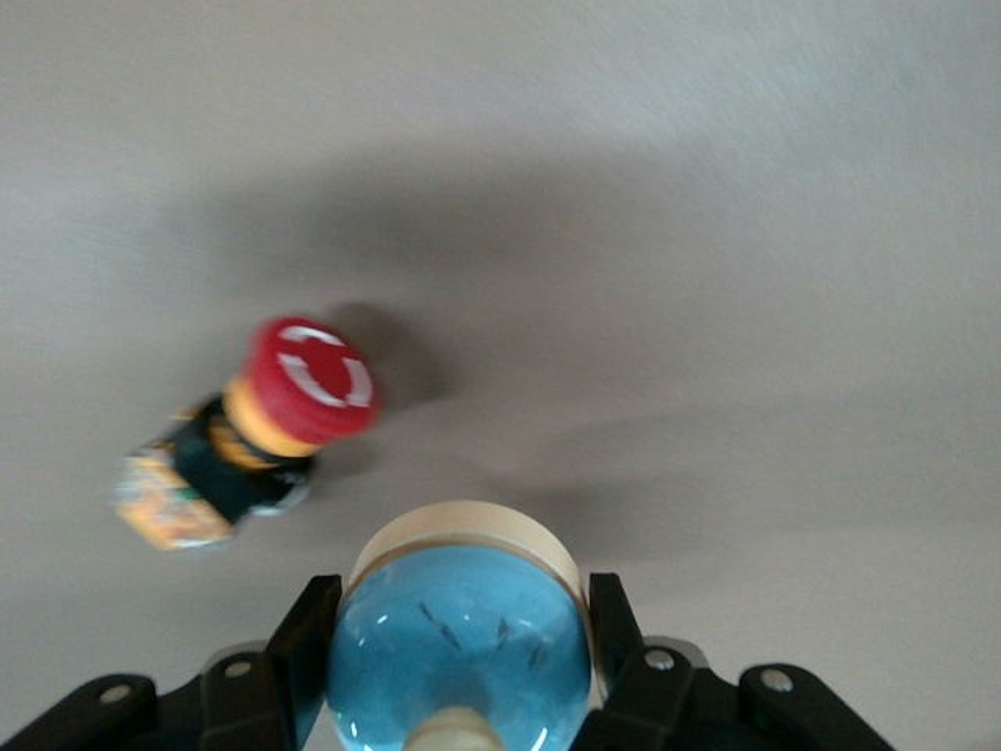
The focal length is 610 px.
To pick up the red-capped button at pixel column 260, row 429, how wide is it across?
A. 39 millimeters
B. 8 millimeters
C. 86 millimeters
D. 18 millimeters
A.
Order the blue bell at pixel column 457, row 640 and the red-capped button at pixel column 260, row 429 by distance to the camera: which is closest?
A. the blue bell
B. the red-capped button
A.
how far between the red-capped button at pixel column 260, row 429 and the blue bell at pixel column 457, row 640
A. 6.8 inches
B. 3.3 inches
B.
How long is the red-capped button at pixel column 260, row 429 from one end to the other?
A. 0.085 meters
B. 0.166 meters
A.
